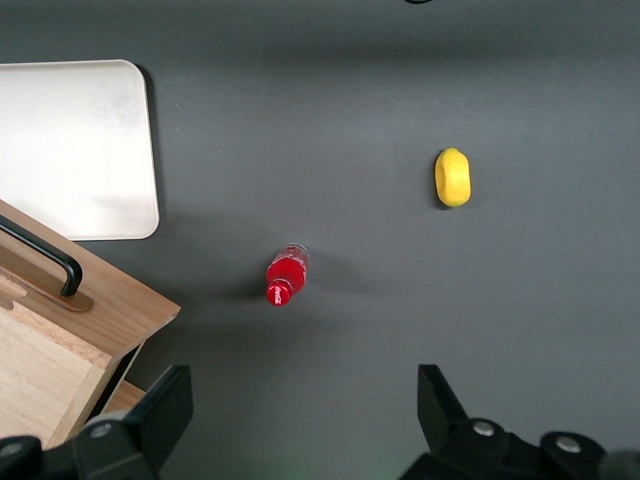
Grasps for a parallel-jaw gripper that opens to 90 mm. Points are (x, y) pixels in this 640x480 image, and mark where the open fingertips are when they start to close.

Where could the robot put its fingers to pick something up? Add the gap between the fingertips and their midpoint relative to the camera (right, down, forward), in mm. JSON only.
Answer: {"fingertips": [[254, 285], [308, 277]], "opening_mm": 67, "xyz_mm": [-52, 50, 466]}

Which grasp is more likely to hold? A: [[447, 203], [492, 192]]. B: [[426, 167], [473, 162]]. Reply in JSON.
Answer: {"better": "B", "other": "finger_hits_object"}

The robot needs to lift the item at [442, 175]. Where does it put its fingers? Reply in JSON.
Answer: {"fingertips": [[425, 179], [473, 177]]}

